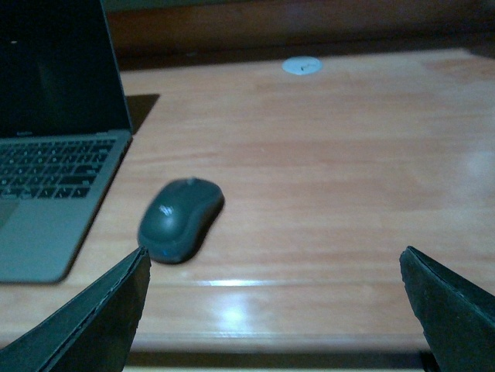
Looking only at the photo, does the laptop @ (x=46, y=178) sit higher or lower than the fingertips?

higher

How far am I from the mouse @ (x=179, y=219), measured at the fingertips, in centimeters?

17.7 centimeters

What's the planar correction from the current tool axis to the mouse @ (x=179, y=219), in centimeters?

left by 6.7 centimeters and down by 8.5 centimeters

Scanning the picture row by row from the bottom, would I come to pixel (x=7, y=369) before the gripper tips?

yes

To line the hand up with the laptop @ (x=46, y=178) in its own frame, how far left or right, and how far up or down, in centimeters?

left by 23.8 centimeters and down by 9.4 centimeters

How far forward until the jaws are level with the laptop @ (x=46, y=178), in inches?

9.1 inches

